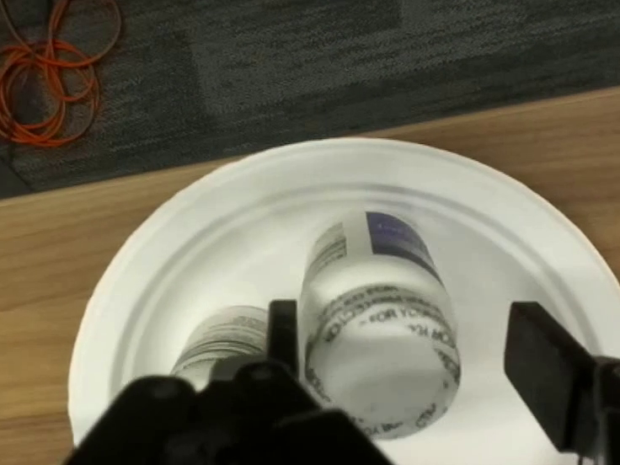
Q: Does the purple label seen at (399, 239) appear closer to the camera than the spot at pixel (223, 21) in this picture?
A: yes
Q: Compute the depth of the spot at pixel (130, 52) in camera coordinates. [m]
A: 1.272
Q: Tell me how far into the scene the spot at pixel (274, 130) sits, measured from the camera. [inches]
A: 51.1
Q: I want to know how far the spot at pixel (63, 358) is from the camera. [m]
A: 0.254
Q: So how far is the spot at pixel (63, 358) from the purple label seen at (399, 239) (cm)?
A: 15.2
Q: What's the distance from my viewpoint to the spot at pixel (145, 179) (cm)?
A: 23.4
